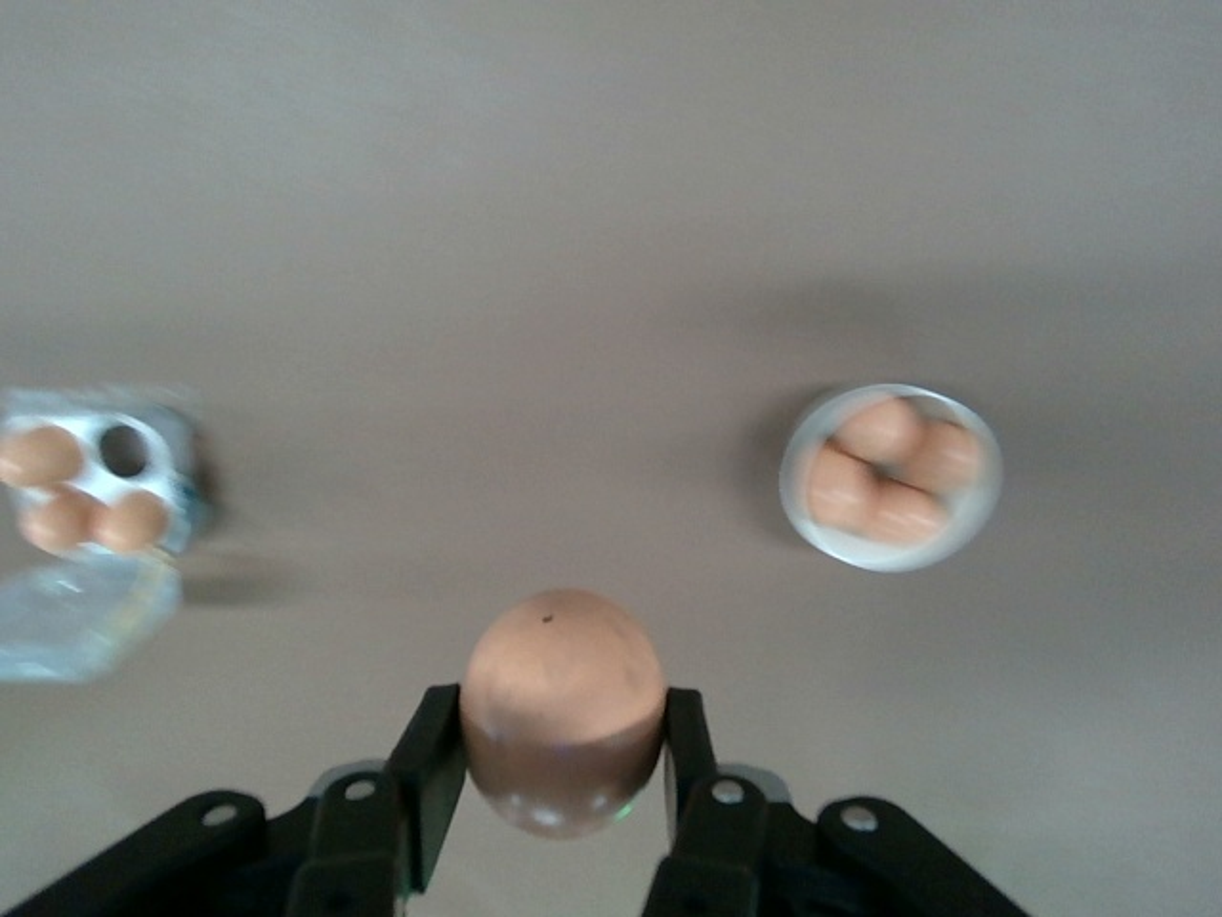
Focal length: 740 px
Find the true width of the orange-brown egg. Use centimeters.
4.0
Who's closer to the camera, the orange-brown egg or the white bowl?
orange-brown egg
